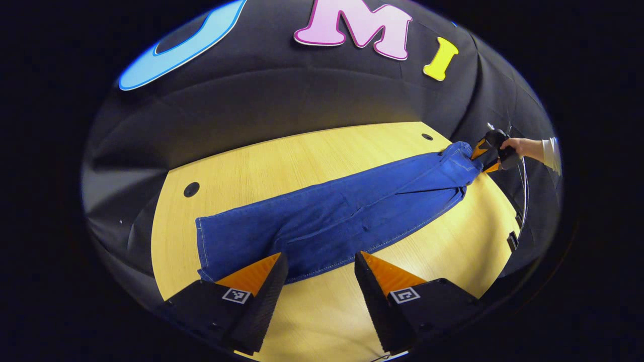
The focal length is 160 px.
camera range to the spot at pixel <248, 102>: 12.0 inches.
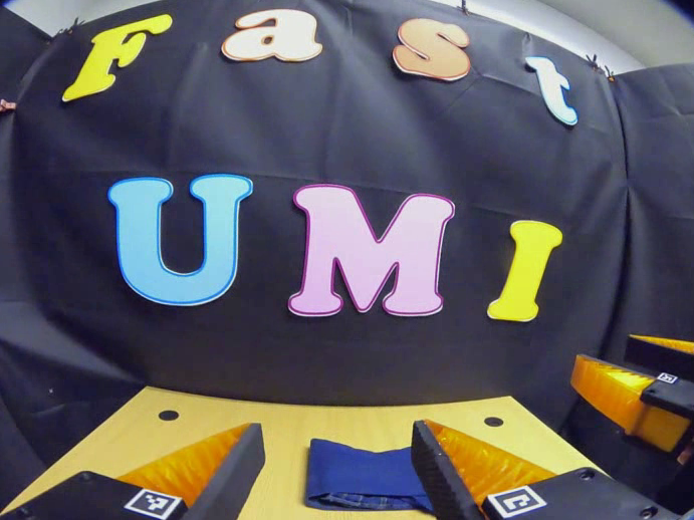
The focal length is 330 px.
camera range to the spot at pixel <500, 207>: 26.3 inches.
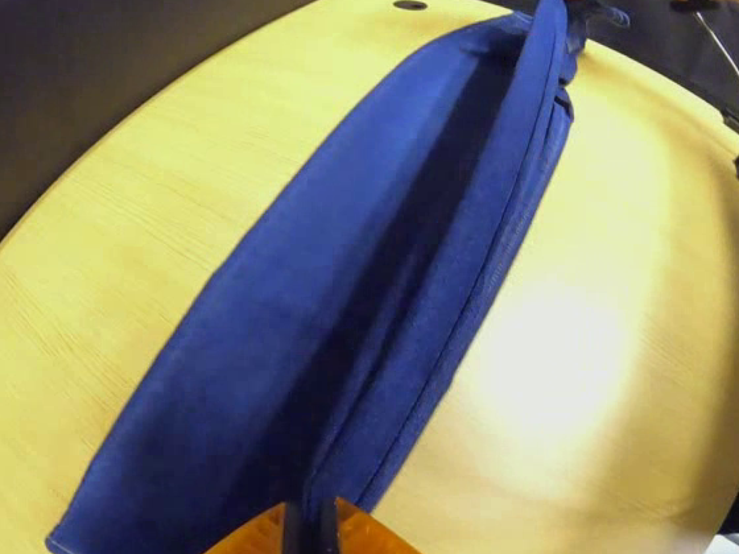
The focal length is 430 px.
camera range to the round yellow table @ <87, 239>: 12.7 inches.
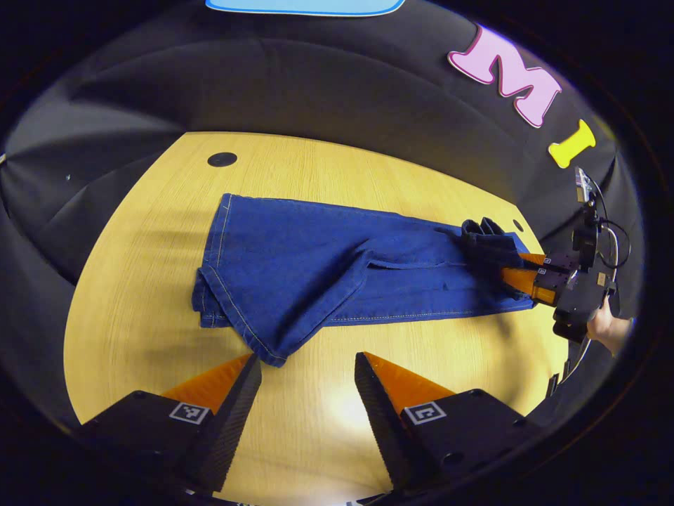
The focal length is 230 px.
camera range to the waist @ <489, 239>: 11.8 inches.
